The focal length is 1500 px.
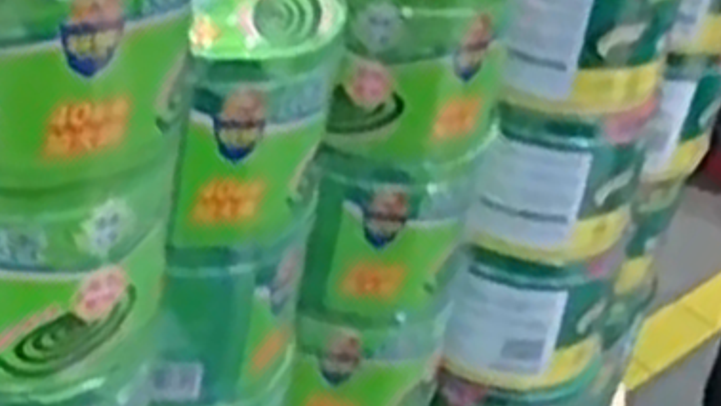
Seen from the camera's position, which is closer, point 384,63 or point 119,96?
point 119,96

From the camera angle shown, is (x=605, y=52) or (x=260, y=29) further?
(x=605, y=52)

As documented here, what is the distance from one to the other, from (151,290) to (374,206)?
21.2 centimetres

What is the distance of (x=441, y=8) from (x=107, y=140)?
0.280m

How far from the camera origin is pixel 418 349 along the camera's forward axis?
93.0 centimetres

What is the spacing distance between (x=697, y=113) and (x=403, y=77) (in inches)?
14.19

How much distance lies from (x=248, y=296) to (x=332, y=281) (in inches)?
4.13

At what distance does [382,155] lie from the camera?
2.668 feet

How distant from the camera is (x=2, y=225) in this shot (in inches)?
22.05

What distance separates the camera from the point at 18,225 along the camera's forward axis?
0.562m

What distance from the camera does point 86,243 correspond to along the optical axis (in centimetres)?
58.3

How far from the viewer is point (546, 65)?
0.893 metres

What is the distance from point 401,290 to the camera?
2.844 feet

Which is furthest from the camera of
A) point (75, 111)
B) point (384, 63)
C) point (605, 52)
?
point (605, 52)

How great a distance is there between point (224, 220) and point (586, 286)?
14.06 inches

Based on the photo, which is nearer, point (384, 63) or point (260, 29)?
point (260, 29)

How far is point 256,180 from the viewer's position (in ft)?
2.316

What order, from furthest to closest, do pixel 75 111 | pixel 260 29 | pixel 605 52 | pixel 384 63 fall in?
pixel 605 52 > pixel 384 63 > pixel 260 29 > pixel 75 111

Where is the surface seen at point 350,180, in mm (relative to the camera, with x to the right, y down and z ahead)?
(-6, -12, 817)

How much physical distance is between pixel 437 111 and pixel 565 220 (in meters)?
0.177

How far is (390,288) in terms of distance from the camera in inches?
33.85

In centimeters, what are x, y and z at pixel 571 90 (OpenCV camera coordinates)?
(12.6, -6.7, 90.4)

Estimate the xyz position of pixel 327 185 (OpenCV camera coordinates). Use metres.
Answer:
(-0.018, -0.009, 0.819)
